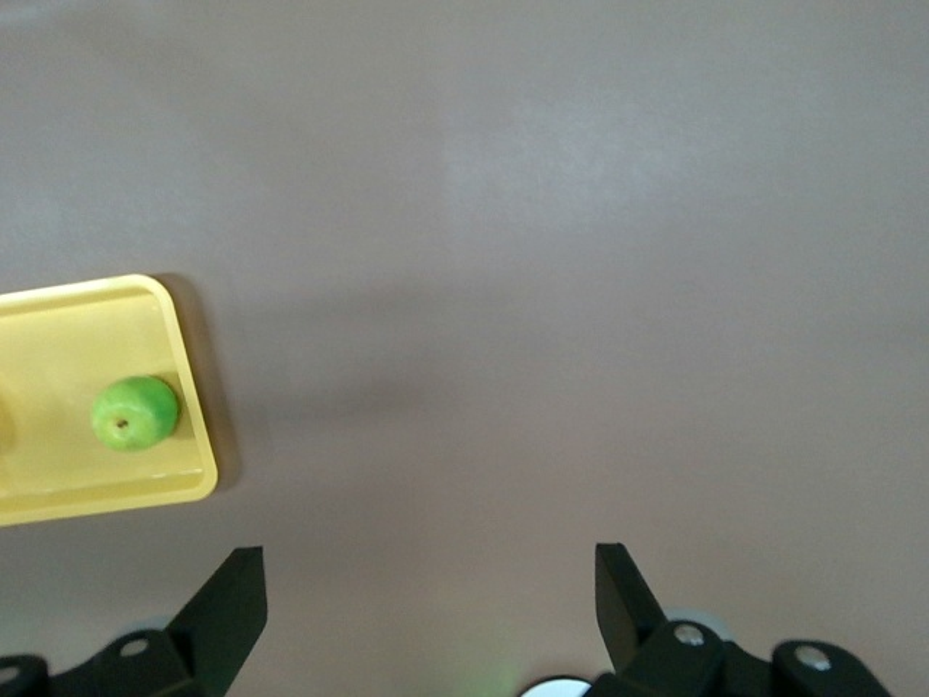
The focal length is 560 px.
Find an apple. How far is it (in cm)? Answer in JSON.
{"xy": [137, 410], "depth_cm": 58.5}
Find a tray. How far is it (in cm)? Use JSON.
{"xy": [79, 337], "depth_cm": 63.5}
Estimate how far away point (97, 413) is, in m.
0.586
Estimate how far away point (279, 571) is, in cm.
69.9
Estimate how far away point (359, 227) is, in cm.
60.1
